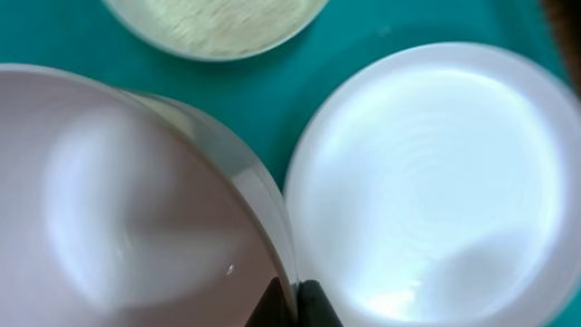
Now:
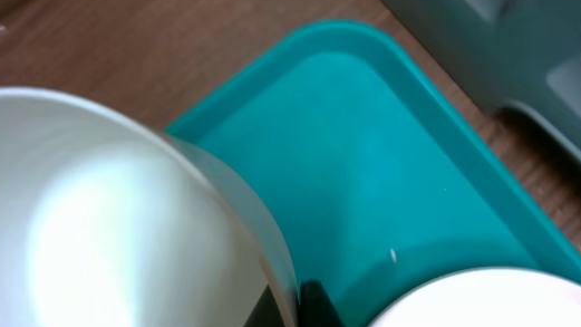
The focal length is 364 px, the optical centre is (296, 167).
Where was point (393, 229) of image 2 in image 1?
[394, 7]
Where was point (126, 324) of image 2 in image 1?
out of view
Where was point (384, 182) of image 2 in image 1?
out of view
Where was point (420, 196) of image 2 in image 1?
out of view
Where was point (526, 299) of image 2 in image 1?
[499, 92]
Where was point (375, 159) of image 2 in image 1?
out of view
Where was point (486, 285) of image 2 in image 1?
[470, 68]
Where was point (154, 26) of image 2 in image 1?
out of view
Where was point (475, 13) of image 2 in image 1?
out of view
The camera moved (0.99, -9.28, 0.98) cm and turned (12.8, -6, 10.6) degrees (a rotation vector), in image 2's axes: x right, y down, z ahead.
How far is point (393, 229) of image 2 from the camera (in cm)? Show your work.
In image 1: (394, 7)
Lens distortion: small
With the camera's turn undone = (394, 7) rotated by (-12.8, 6, -10.6) degrees = (404, 76)
Parallax in y = 76 − 229 = -153 px
Pixels from centre = 76 − 167 = -91 px
Depth = (focal length × move down − pixels from centre × move ahead) ÷ parallax = (364 × (-9.28) − (-91) × 0.98) ÷ (-153) = (-3377.92 − (-89.18)) ÷ (-153) = -3288.74 ÷ (-153) = 21.5 cm
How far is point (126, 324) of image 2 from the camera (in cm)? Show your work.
In image 1: out of view, so can't triangulate
Depth ≈ 12.3 cm
